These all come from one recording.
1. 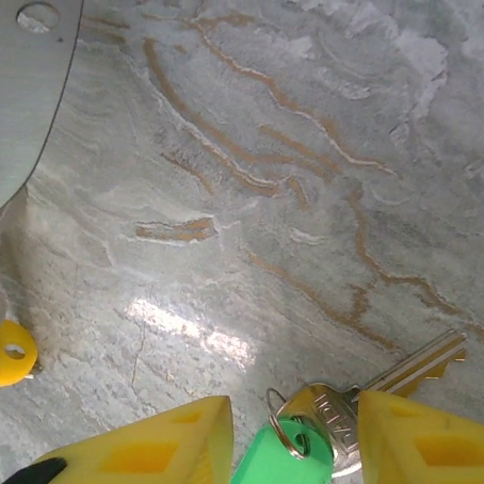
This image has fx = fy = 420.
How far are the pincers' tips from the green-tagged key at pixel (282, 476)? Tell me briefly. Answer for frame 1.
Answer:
About 2.8 cm.
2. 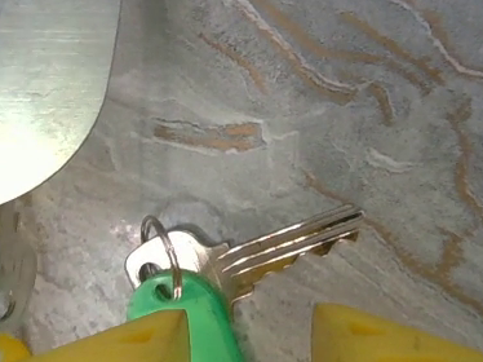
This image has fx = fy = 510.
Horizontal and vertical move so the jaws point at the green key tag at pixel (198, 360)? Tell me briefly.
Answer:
Correction is 1.1 cm to the left and 1.5 cm down.
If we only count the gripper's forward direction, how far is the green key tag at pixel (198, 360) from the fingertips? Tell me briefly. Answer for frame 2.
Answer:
Looks like 0.7 cm.
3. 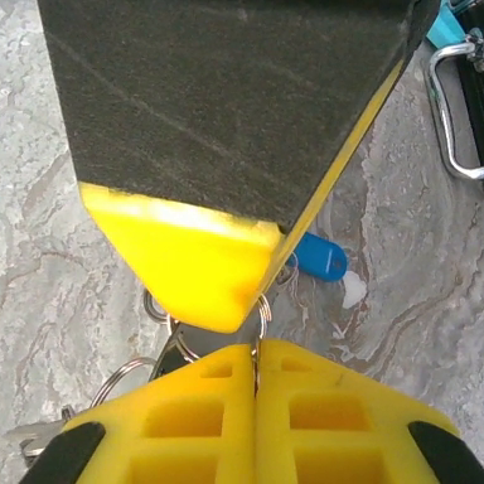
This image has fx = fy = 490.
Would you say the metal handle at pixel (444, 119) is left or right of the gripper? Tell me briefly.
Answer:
Confirmed: right.
